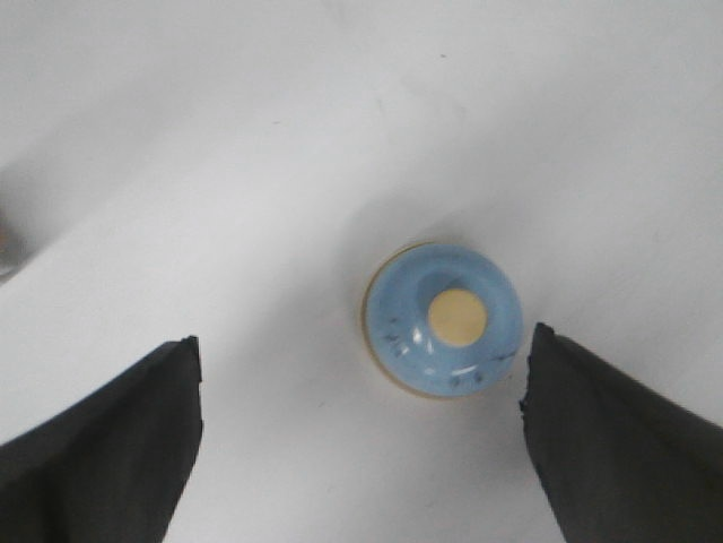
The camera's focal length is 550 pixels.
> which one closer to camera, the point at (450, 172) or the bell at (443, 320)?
The bell at (443, 320) is the nearer one.
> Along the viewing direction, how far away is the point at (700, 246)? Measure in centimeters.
About 22.9 cm from the camera.
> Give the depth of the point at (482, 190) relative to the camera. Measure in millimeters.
Around 230 mm.
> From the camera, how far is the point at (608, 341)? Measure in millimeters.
Roughly 224 mm.
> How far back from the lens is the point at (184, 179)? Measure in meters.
The point at (184, 179) sits about 0.229 m away.
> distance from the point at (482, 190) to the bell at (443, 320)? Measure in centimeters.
Straight line: 6.9 cm.
